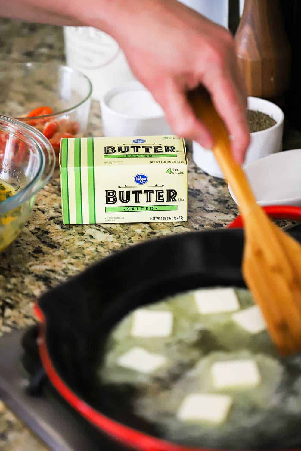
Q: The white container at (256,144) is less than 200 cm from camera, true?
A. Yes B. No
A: A.
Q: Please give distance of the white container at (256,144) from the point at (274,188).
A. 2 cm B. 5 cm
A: B.
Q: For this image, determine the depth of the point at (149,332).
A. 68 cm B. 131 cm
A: A.
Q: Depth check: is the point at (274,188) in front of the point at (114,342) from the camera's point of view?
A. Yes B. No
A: B.
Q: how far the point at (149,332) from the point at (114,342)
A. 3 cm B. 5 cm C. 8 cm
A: A.
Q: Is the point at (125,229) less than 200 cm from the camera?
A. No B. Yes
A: B.
